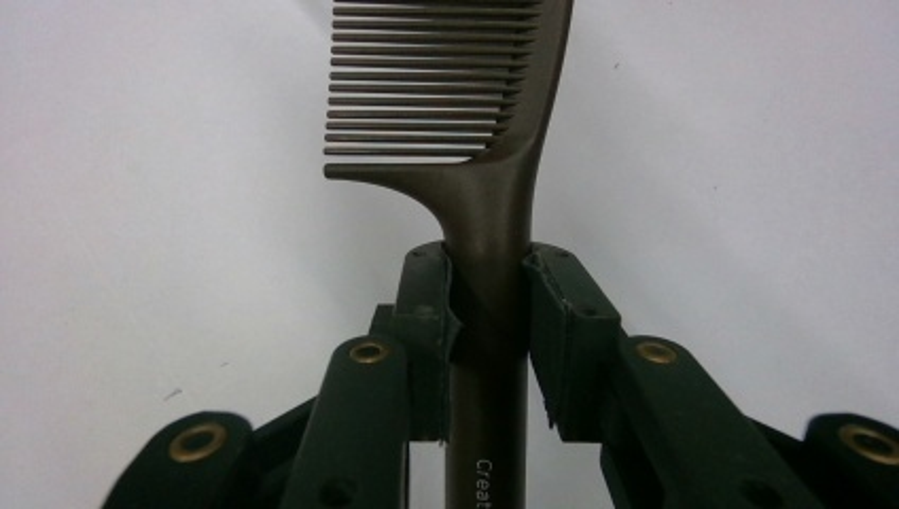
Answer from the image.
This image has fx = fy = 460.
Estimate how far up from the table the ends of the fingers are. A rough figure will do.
5 centimeters
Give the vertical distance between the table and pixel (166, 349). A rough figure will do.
0 centimeters
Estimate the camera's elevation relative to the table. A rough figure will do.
16 centimeters
